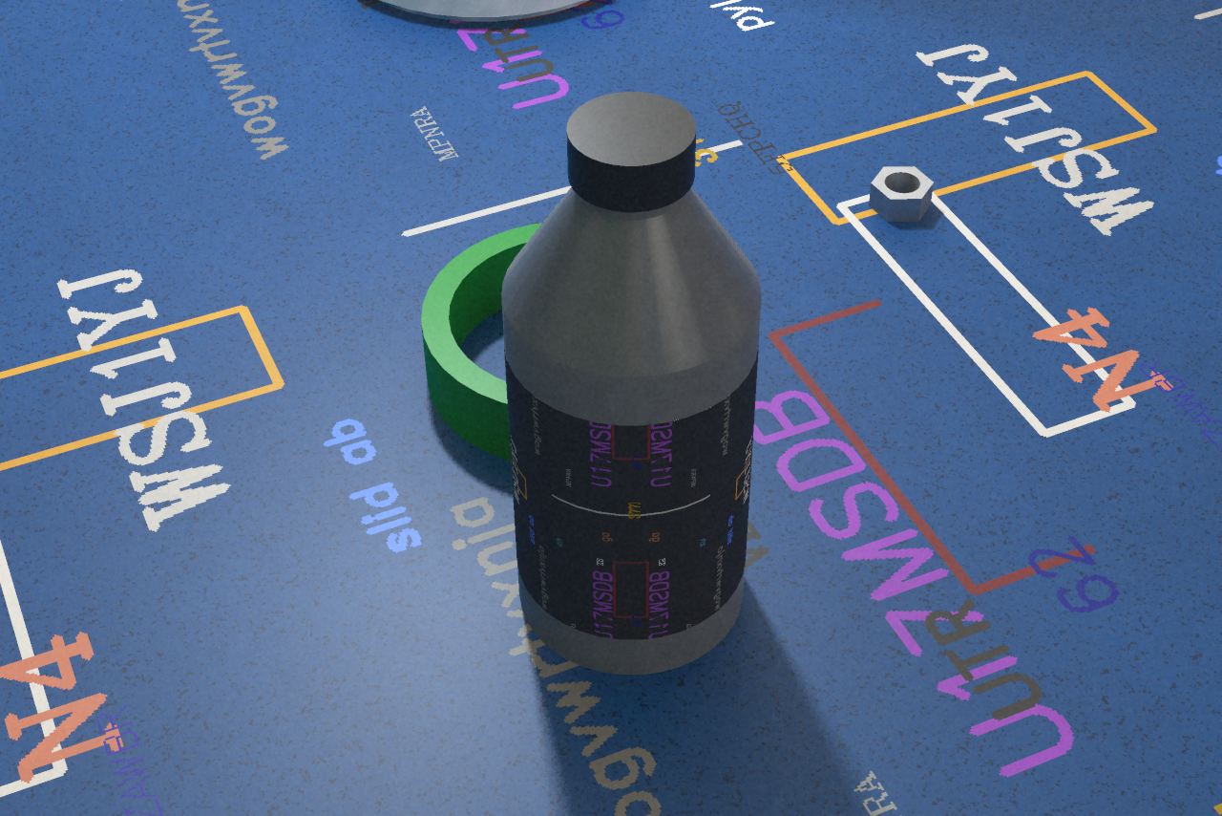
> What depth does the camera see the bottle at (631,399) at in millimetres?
453 mm.
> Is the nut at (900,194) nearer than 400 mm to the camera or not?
No.
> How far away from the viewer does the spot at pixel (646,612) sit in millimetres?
506 mm.
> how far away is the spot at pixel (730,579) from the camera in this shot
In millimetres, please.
518 mm.
